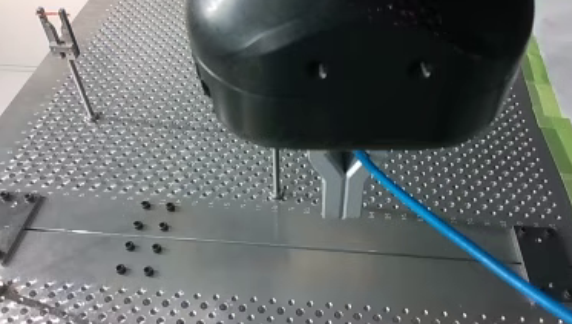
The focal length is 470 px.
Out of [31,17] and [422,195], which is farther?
[31,17]

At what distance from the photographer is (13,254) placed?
531mm

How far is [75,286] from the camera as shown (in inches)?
19.80

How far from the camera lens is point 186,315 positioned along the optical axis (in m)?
0.478

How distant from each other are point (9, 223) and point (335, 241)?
37.9cm

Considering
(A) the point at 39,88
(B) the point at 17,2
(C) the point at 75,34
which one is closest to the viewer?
(A) the point at 39,88

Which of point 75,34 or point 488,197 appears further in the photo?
point 75,34

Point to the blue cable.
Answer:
(466, 247)

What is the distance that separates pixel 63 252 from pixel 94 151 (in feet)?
0.532

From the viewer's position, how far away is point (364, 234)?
548 millimetres

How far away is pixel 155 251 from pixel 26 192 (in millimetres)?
196

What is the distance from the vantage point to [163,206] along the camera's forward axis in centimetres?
57.9

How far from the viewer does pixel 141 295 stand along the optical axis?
0.495 metres

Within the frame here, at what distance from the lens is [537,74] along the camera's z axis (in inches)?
30.49

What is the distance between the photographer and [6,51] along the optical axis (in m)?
1.867

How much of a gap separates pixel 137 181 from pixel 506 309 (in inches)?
18.13

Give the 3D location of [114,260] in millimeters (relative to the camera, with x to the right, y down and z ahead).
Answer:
(-191, 109, 525)

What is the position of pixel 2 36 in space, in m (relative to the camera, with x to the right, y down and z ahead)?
(-1.067, -0.473, 1.817)
